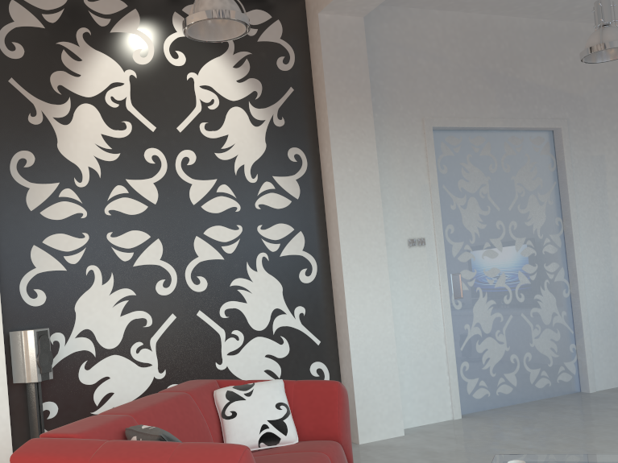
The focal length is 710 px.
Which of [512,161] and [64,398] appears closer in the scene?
[64,398]

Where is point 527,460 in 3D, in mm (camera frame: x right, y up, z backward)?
(1052, -1102, -3411)

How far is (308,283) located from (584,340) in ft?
9.29

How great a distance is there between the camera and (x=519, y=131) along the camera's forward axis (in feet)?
21.8

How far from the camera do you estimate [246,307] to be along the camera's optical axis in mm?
5277

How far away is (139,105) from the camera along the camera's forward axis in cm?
511

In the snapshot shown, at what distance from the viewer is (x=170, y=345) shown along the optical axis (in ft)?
16.4

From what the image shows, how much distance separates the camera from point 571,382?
6610 mm

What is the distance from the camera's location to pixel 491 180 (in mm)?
6467

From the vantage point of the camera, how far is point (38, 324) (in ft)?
15.3

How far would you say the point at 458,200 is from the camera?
6.29m

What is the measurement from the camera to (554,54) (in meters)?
6.81

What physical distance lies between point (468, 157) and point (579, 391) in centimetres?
243

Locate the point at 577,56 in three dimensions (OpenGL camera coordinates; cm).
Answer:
(256, 167, -693)

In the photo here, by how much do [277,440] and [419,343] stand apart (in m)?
2.39

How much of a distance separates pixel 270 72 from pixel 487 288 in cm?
267

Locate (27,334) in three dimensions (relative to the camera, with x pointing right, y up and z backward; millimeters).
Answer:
(-1751, -642, -4406)

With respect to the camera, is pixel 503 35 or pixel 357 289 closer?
pixel 357 289

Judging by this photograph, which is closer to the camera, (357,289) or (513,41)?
(357,289)

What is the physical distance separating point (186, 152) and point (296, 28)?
54.3 inches

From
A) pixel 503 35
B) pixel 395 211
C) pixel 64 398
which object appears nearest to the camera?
pixel 64 398

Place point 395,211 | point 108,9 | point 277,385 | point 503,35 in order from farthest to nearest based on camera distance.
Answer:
point 503,35, point 395,211, point 108,9, point 277,385

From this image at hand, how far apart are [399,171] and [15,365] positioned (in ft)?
10.8
